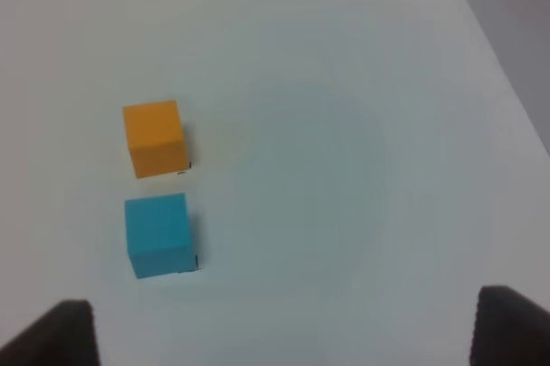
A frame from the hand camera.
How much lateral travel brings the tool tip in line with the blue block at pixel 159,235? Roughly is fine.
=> 63 mm to the left
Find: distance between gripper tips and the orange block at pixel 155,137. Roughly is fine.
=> approx. 300 mm
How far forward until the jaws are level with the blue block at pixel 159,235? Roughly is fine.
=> approx. 219 mm
